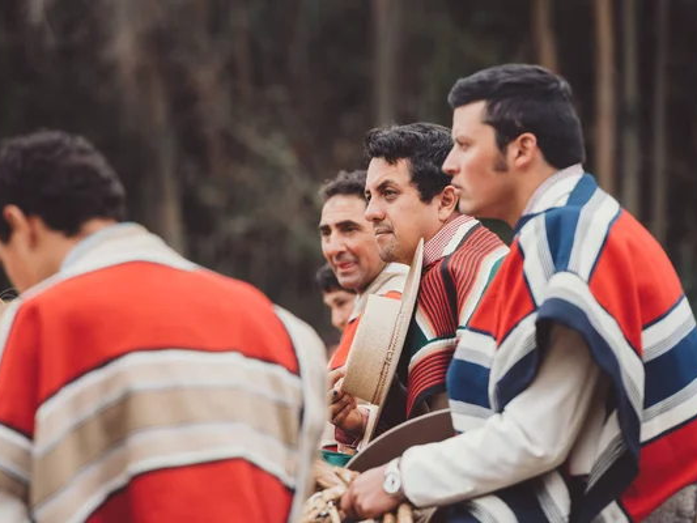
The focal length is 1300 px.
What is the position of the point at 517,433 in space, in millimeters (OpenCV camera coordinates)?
(368, 375, 2847)

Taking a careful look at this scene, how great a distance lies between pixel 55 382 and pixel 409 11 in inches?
710

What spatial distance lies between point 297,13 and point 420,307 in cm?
1877

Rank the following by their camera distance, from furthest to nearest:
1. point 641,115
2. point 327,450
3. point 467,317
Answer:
1. point 641,115
2. point 327,450
3. point 467,317

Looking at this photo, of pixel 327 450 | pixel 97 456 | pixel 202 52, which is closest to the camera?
pixel 97 456

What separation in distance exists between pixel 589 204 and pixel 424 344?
84cm

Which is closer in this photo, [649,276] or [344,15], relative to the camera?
[649,276]

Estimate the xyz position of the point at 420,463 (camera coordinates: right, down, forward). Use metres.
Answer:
(0.17, 0.46, 3.00)

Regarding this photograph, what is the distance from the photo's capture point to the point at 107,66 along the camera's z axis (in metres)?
18.6

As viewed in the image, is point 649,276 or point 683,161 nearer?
point 649,276

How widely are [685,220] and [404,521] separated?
50.4 ft

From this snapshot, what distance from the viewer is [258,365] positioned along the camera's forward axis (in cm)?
265

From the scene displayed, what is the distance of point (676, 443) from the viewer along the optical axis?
9.69ft

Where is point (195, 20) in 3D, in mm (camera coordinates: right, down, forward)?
(-2483, -3916, 21127)

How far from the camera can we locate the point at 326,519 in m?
3.08

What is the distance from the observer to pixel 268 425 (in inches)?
105

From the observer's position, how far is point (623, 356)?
2.81 meters

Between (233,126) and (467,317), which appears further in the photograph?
(233,126)

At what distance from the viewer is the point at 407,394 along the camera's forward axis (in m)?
3.74

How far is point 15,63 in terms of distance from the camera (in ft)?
59.4

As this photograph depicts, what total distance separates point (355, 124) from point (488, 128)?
59.2 ft

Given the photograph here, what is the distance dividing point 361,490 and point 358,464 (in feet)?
0.85

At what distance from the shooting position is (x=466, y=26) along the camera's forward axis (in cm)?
1873
